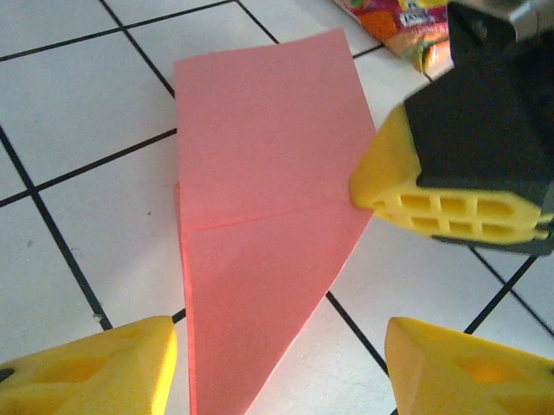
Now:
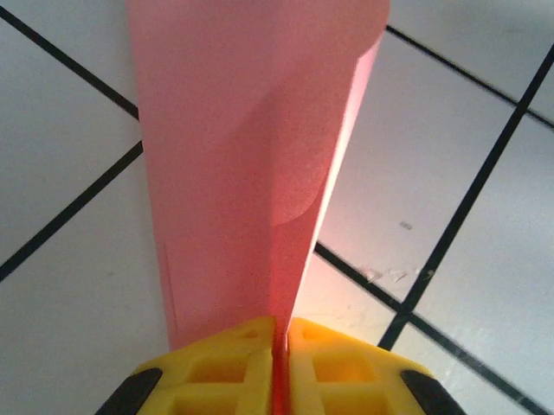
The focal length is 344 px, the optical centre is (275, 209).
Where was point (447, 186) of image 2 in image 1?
[450, 326]
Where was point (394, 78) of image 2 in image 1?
[432, 245]
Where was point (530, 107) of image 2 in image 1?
[513, 288]
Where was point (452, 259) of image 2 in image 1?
hidden
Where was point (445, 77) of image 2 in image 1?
[464, 253]
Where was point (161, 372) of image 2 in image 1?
on the gripper
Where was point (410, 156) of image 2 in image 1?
[432, 301]
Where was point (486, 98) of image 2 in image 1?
[486, 274]
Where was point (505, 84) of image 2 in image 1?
[501, 268]
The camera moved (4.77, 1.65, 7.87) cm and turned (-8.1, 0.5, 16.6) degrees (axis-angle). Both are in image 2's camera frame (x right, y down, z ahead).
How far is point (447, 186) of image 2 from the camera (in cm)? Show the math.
Same point in image 1: (450, 326)
Lens distortion: small
Without the rotation = (450, 326) rotated by (8.1, -0.5, -16.6) degrees = (460, 222)
Parallax in y = 222 − 186 = 36 px
Pixels from centre = 222 − 209 = 13 px
Depth = (focal length × move down − pixels from centre × move ahead) / parallax = (344 × 1.65 − 13 × 7.87) / 36 = (567.6 − 102.31) / 36 = 465.29 / 36 = 12.9 cm
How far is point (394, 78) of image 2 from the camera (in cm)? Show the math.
Same point in image 1: (432, 245)
Lens distortion: small
Without the rotation = (432, 245) rotated by (8.1, -0.5, -16.6) degrees = (426, 151)
Parallax in y = 151 − 78 = 73 px
Pixels from centre = 151 − 209 = -58 px
Depth = (focal length × move down − pixels from centre × move ahead) / parallax = (344 × 1.65 − (-58) × 7.87) / 73 = (567.6 − (-456.46)) / 73 = 1024.06 / 73 = 14.0 cm
